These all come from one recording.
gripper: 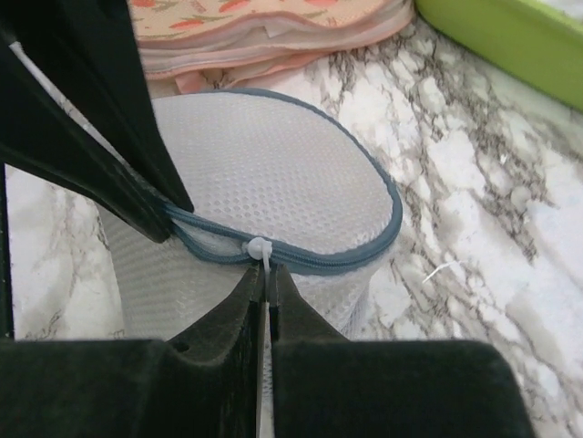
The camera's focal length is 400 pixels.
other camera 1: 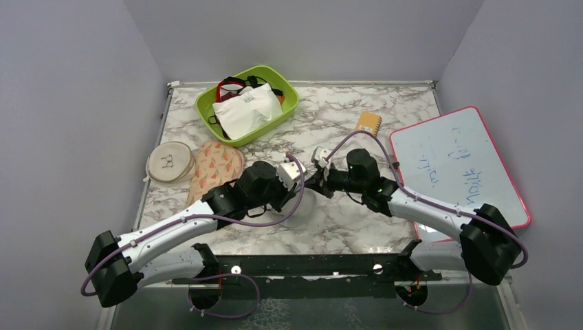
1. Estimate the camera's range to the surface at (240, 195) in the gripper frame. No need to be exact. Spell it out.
seventeen centimetres
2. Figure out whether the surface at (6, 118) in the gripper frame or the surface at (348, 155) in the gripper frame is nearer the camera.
the surface at (6, 118) in the gripper frame
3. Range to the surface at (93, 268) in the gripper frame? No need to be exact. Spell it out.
twenty-nine centimetres
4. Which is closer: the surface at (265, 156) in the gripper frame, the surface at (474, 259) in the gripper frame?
the surface at (265, 156) in the gripper frame
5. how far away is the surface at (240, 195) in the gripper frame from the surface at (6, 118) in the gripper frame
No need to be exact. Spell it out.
ten centimetres
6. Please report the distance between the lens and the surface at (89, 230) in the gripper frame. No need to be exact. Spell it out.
thirty centimetres
